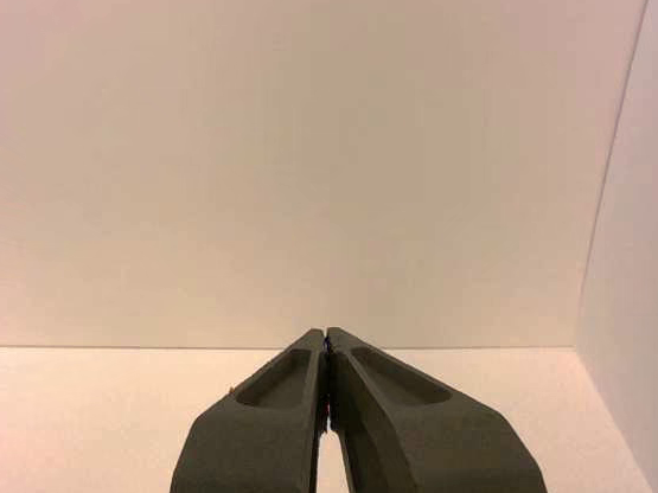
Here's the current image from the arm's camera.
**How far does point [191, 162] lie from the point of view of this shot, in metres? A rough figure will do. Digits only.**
0.53

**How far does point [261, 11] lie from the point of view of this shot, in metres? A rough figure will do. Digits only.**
0.47

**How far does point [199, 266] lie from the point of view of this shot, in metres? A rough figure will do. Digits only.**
0.59

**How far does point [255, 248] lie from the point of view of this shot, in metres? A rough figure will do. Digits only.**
0.58

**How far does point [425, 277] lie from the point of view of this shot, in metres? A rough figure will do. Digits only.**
0.59

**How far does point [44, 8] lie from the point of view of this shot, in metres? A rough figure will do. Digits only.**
0.47

